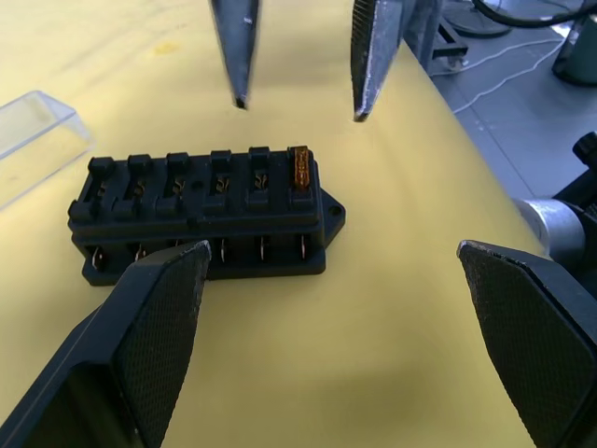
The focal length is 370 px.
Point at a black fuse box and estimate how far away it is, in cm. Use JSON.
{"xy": [268, 219], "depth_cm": 12.4}
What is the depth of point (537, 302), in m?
0.069
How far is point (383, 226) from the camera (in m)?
0.149
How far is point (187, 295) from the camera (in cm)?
8.5
